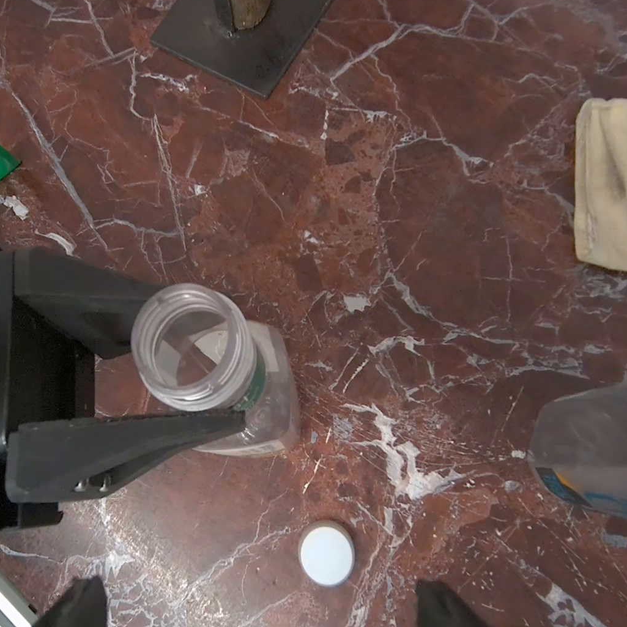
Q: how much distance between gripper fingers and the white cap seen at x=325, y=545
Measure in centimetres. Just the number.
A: 22.0
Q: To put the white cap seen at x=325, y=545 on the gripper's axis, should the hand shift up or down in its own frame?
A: down
